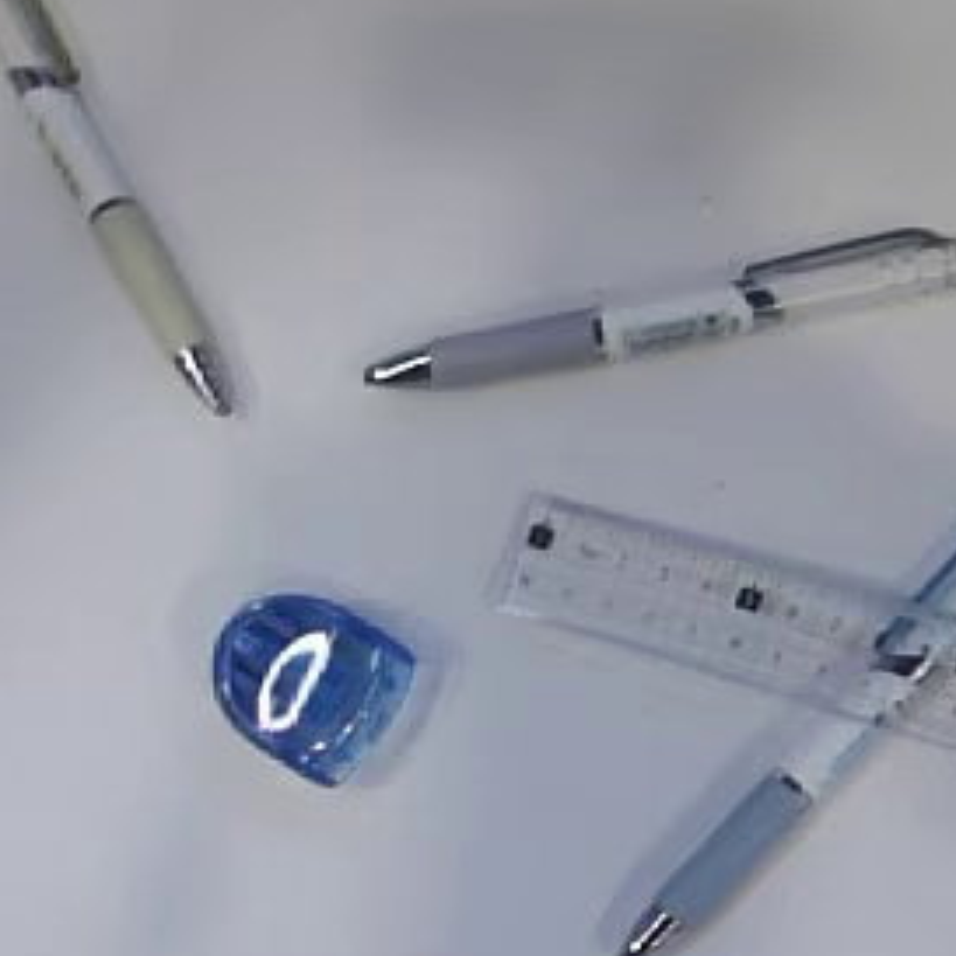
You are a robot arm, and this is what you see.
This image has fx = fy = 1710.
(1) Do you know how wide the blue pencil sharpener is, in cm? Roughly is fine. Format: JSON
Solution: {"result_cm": 4}
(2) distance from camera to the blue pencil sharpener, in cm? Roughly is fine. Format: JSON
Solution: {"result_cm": 37}
